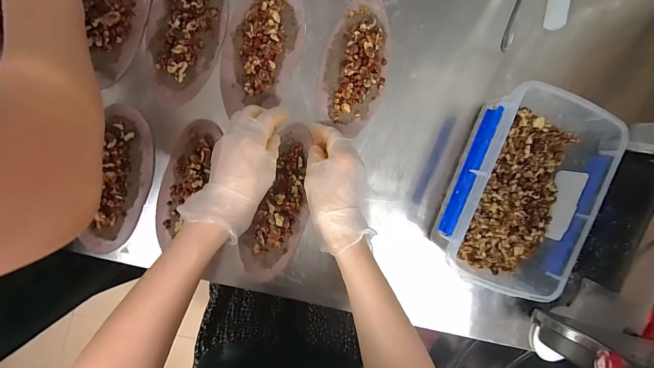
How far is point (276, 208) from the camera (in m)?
0.40
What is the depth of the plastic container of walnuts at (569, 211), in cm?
42.0
